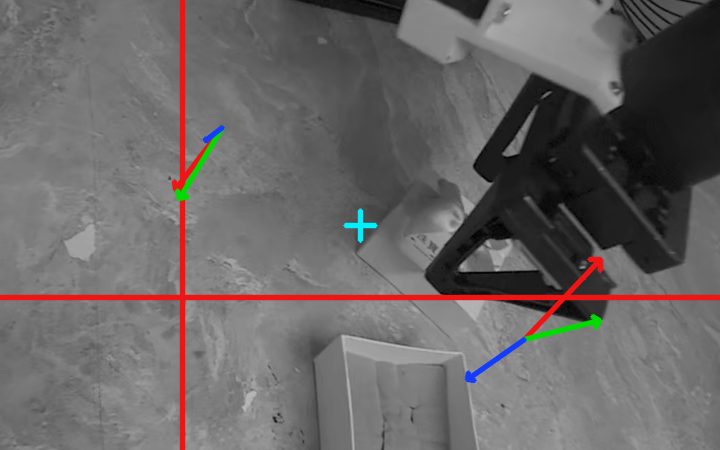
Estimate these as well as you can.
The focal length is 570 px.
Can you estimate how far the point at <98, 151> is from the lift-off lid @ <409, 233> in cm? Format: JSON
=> {"answer_cm": 18.4}
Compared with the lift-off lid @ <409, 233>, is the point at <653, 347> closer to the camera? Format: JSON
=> {"answer": false}
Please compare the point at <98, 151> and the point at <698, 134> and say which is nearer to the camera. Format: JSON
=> {"answer": "point at <698, 134>"}
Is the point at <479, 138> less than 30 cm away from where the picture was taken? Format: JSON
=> {"answer": false}
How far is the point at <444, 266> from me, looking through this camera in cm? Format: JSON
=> {"answer_cm": 29.3}
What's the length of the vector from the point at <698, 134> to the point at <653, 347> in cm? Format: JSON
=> {"answer_cm": 24.6}
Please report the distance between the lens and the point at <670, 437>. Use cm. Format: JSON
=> {"answer_cm": 39.6}
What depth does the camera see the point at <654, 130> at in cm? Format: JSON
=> {"answer_cm": 23.8}
